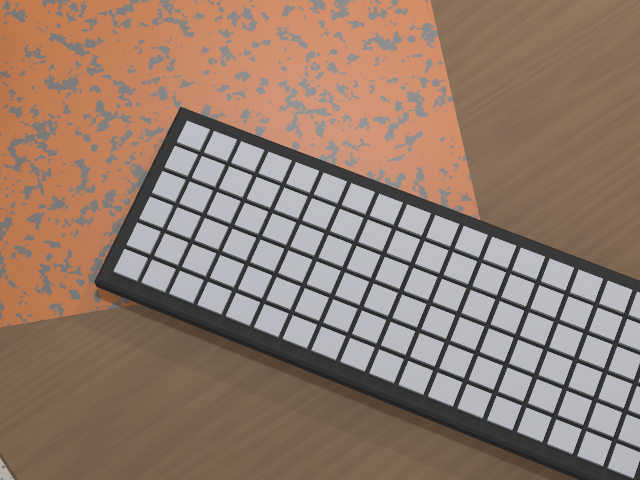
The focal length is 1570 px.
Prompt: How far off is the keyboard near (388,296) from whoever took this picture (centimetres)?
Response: Maybe 96.9 centimetres.

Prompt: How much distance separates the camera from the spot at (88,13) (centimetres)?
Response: That's 105.9 centimetres.

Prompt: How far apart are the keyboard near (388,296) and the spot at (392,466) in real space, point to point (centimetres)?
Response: I'd say 10.4 centimetres.

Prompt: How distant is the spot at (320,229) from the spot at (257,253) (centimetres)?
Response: It's about 4.3 centimetres.

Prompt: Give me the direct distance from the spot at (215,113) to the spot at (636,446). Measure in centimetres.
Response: ~34.3 centimetres

